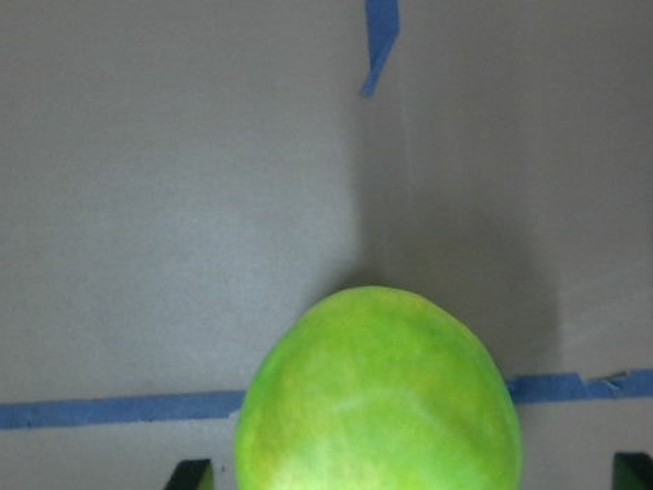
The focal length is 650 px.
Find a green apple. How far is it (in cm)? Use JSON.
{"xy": [378, 452], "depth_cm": 15.5}
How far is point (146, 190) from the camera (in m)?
0.21
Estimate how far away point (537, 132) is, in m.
0.20
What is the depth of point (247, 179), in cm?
20.7
